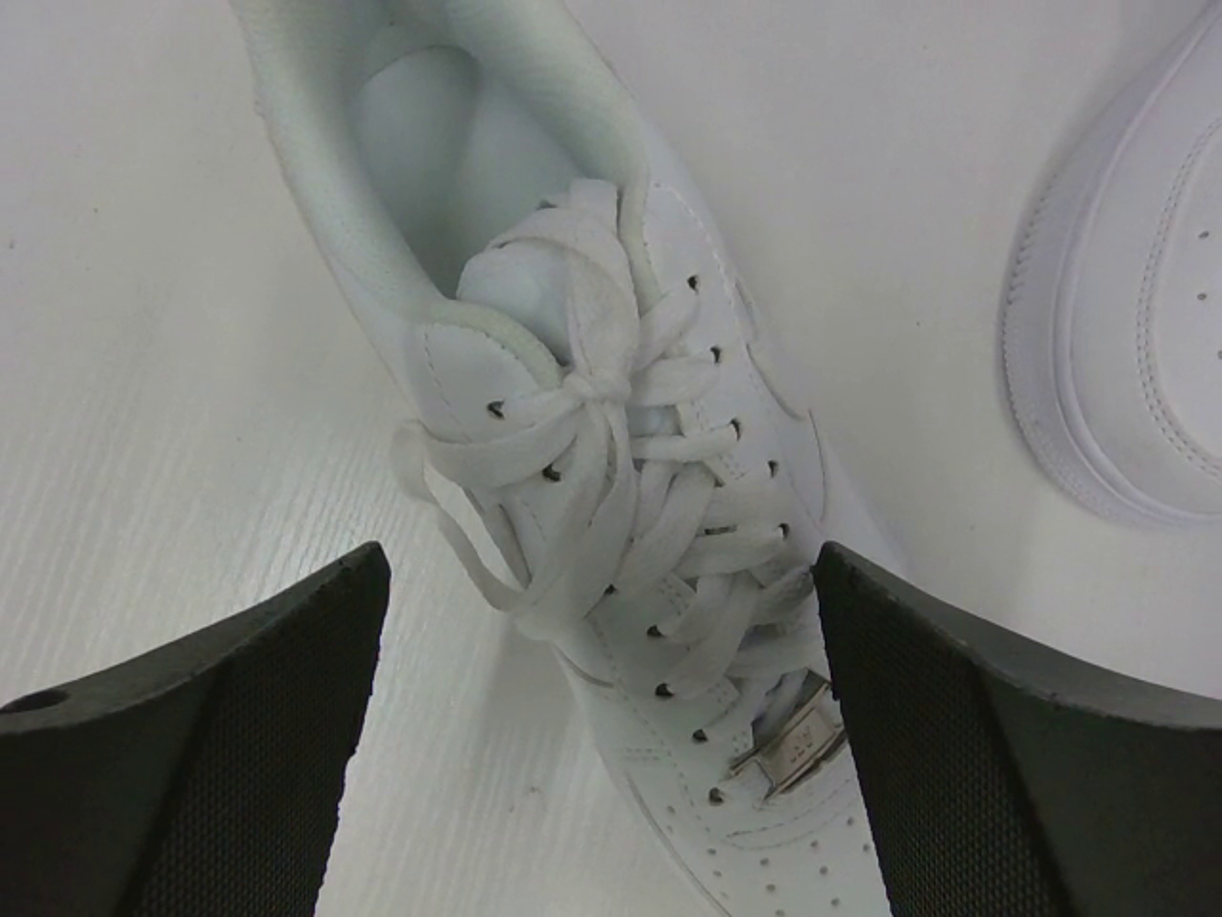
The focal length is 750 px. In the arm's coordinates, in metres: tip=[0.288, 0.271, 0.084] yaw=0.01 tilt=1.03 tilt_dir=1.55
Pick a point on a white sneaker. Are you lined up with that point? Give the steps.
White sneaker: at (613, 415)
Spot straight below the gripper: (597, 563)
Error right in the image ~ 0.001 m
Error up in the image ~ 0.021 m
Image right, in the arm's axes = (cos(yaw), sin(yaw)) = (cos(0.01), sin(0.01)) = (1.000, 0.010)
Image up, in the arm's axes = (-sin(yaw), cos(yaw)) = (-0.010, 1.000)
Move = error right * image right + error up * image up = 0.001 * (1.000, 0.010) + 0.021 * (-0.010, 1.000) = (0.001, 0.021) m
Target = tip + move = (0.288, 0.271) + (0.001, 0.021) = (0.289, 0.292) m
Distance to move = sqrt(0.001**2 + 0.021**2) = 0.021 m
Lined up (within 0.02 m)? 0.021 >= 0.02, so no
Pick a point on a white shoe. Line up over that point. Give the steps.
White shoe: at (1114, 310)
Spot straight below the gripper: (597, 563)
Error right in the image ~ 0.143 m
Error up in the image ~ 0.069 m
Image right, in the arm's axes = (cos(yaw), sin(yaw)) = (cos(0.01), sin(0.01)) = (1.000, 0.010)
Image up, in the arm's axes = (-sin(yaw), cos(yaw)) = (-0.010, 1.000)
Move = error right * image right + error up * image up = 0.143 * (1.000, 0.010) + 0.069 * (-0.010, 1.000) = (0.142, 0.070) m
Target = tip + move = (0.288, 0.271) + (0.142, 0.070) = (0.430, 0.341) m
Distance to move = sqrt(0.142**2 + 0.070**2) = 0.158 m
Lined up already (within 0.02 m)? 0.158 >= 0.02, so no
